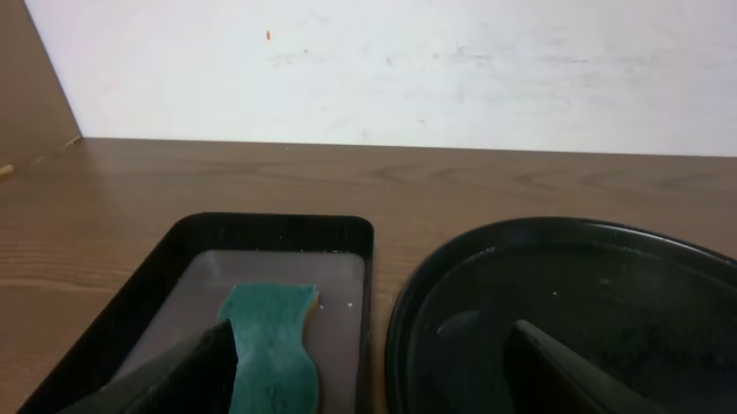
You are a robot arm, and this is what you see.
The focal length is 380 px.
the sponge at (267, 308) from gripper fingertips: 20.0 centimetres
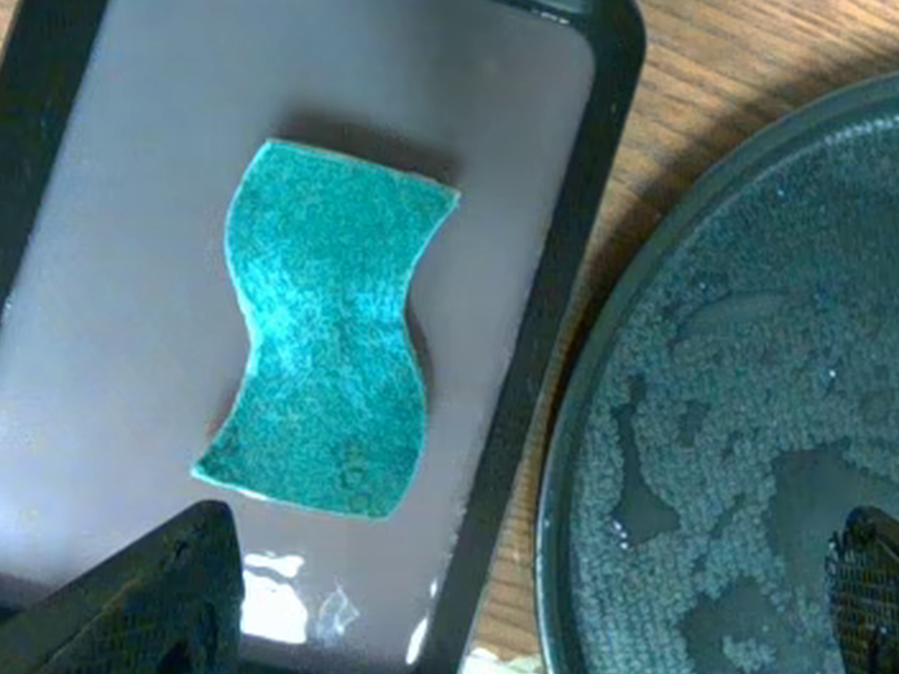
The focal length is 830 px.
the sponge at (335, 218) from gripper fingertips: 19.1 centimetres
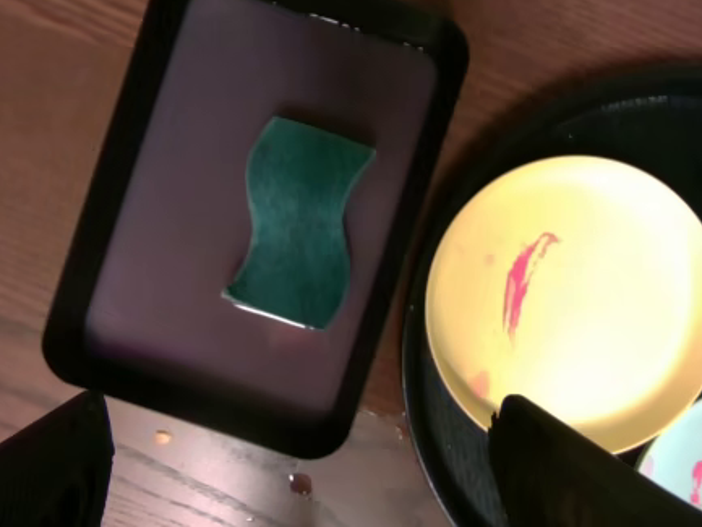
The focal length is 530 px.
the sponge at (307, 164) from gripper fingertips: 23.1 centimetres
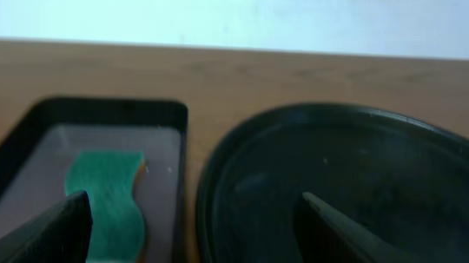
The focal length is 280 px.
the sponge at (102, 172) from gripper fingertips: 19.3 centimetres
